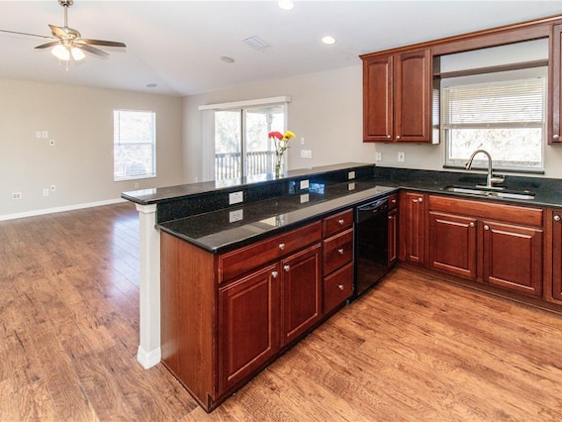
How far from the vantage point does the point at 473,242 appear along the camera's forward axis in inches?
123

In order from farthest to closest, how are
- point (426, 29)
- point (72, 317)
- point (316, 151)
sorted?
point (316, 151), point (426, 29), point (72, 317)

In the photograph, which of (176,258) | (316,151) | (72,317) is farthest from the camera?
(316,151)

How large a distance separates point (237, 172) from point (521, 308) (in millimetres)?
5175

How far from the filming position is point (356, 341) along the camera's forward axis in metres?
2.41

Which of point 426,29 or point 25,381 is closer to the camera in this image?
point 25,381

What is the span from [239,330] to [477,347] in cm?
164

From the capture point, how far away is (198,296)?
1811mm

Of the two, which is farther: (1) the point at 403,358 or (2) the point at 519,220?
(2) the point at 519,220

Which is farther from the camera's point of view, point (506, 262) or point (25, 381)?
point (506, 262)

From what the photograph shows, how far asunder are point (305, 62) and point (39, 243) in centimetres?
434

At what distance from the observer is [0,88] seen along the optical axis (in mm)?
5818

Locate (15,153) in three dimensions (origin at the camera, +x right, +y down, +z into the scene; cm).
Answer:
(-453, -99, 605)

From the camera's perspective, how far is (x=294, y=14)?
3.58 metres

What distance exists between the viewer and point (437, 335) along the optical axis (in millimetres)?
2485

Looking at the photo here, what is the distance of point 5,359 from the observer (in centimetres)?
223

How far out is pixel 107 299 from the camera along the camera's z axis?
3.07 m

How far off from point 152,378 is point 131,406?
226mm

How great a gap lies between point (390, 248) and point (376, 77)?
6.35ft

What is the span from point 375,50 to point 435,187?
171 cm

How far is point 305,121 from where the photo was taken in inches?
210

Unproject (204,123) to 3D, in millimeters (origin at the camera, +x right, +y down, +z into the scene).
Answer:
(-1609, -1844, 7394)

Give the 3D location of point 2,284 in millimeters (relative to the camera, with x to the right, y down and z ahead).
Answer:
(-2649, 702, 3383)
